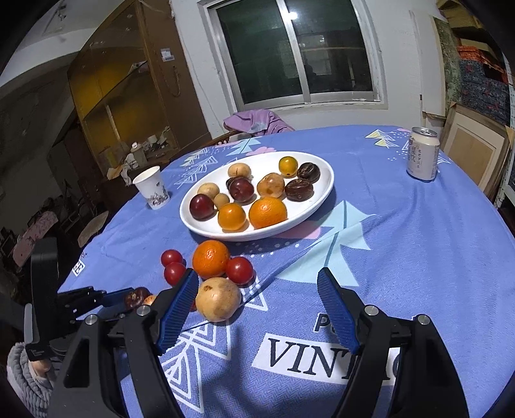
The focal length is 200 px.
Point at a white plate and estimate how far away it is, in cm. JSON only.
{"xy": [261, 164], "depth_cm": 40.6}
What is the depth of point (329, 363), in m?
0.121
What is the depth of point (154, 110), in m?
1.340
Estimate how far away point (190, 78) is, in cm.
117.2
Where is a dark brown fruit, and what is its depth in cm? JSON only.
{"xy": [299, 189], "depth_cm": 28.2}
